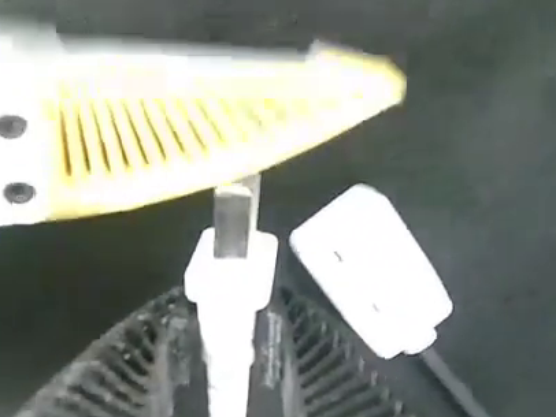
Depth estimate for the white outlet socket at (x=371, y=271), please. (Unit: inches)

7.2 inches

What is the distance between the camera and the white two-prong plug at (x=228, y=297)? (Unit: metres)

0.118 metres

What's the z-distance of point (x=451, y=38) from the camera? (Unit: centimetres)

19.5 centimetres

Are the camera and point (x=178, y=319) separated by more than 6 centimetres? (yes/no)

yes

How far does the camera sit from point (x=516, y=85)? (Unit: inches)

7.9 inches

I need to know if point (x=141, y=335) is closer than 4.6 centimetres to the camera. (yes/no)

no

